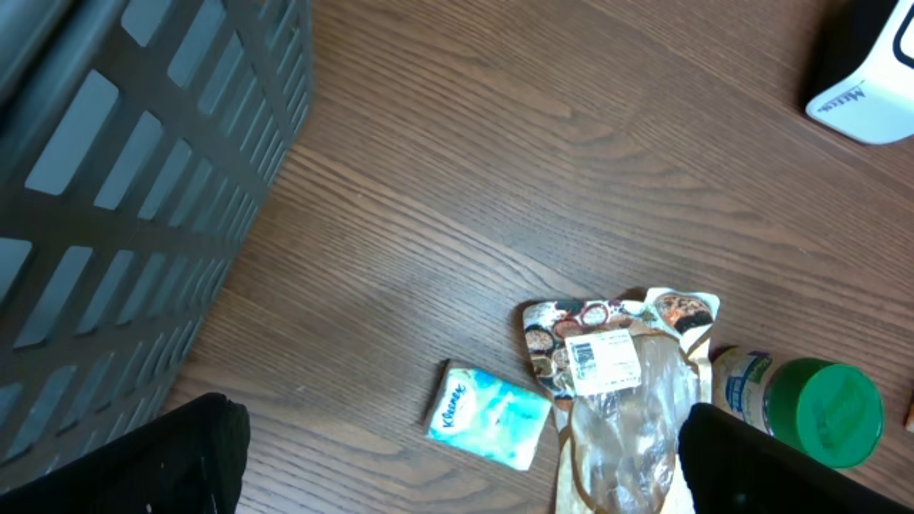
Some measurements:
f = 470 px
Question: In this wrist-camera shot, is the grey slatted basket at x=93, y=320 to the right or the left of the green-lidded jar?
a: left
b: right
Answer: a: left

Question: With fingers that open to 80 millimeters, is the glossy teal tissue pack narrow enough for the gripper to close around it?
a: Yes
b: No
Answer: a: Yes

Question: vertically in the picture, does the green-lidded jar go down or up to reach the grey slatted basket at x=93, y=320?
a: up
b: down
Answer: a: up

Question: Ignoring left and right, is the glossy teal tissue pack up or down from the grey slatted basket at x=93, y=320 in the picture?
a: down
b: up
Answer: a: down

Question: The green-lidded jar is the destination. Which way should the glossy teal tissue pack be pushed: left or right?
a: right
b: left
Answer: a: right

